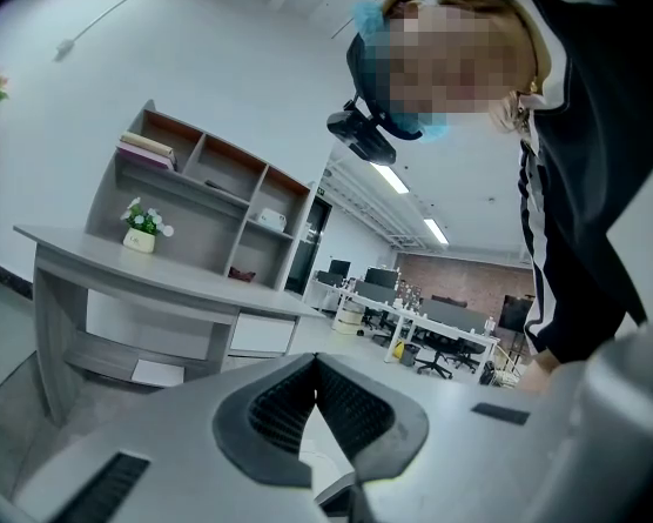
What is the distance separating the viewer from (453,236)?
406.5 centimetres

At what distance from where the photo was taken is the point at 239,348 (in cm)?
47.9

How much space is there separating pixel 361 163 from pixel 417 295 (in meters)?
2.299

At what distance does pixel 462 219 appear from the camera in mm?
3238

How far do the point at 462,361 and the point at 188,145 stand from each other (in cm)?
489.1

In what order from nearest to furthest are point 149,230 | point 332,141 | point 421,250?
point 149,230 < point 332,141 < point 421,250

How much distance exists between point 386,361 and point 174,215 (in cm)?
284.8

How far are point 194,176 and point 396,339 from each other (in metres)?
2.827

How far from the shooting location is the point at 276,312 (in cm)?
50.5

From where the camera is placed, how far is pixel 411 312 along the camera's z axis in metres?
2.277

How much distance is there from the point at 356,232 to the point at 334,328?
8.536 ft

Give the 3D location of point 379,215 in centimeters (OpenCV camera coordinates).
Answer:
(136.0, -116.3, 437.4)

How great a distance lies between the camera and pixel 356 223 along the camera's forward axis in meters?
4.662

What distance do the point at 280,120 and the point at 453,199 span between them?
3226mm

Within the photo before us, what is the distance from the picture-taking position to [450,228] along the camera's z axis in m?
3.775

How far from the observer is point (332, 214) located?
428.8cm

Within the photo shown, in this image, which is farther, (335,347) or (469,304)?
(469,304)

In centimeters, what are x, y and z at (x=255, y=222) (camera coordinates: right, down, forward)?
(-31.5, -17.6, 74.3)

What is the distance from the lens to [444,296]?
4.302 meters

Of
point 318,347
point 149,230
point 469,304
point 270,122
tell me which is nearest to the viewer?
point 149,230

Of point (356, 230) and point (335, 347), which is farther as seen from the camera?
point (356, 230)

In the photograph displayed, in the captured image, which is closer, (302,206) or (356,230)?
(302,206)

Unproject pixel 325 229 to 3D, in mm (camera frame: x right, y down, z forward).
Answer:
(-9, -764, 4211)
